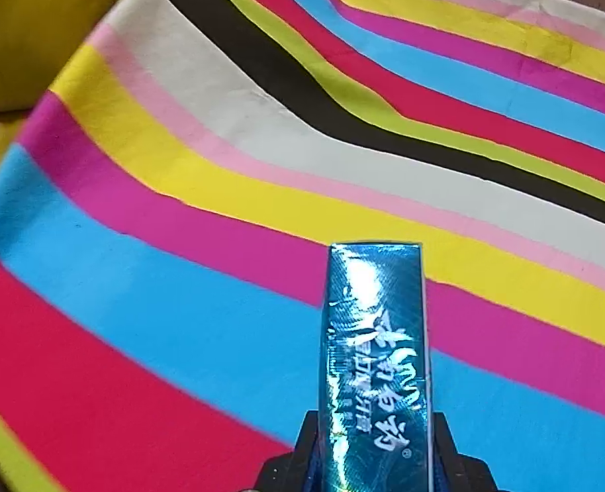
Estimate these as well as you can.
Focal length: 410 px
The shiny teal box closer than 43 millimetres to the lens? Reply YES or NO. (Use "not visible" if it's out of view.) NO
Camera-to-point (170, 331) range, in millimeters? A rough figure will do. 181 millimetres
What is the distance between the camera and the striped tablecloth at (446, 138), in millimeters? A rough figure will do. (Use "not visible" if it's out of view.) 337 millimetres
